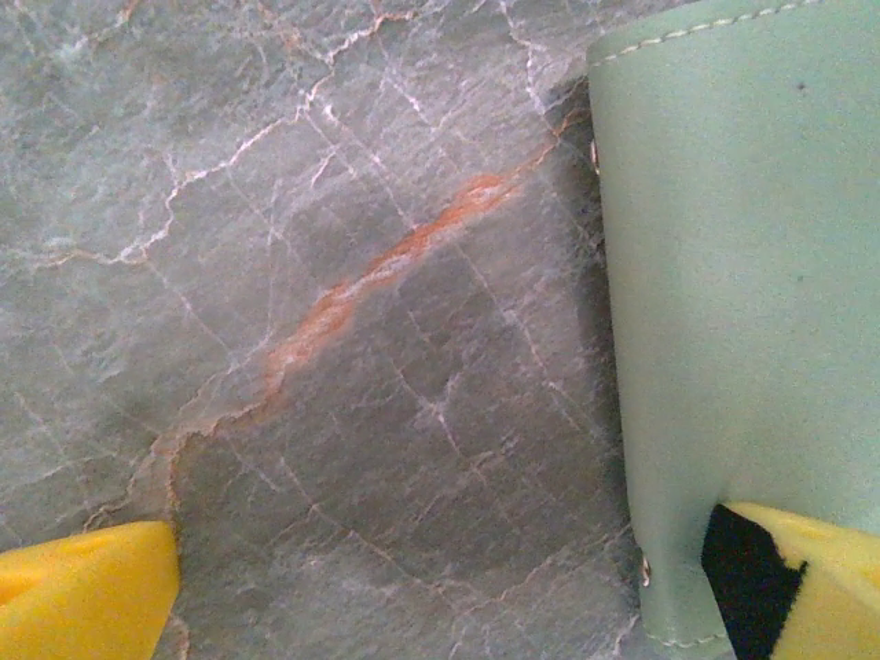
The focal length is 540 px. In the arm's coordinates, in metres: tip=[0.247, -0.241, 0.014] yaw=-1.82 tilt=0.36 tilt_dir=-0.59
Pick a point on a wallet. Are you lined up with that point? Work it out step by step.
Wallet: at (737, 106)
Spot straight below the gripper: (436, 517)
Error right in the picture ≈ 0.041 m
Error up in the picture ≈ 0.067 m
Picture right, in the arm's axes = (cos(yaw), sin(yaw)) = (cos(-1.82), sin(-1.82)) = (-0.247, -0.969)
Picture up, in the arm's axes = (-sin(yaw), cos(yaw)) = (0.969, -0.247)
Move = error right × picture right + error up × picture up = 0.041 × (-0.247, -0.969) + 0.067 × (0.969, -0.247) = (0.055, -0.056) m
Target = tip + move = (0.247, -0.241) + (0.055, -0.056) = (0.302, -0.297) m
Length of the move = √(0.055² + (-0.056)²) = 0.078 m
Lined up (within 0.02 m)? 0.078 ≥ 0.02, so no
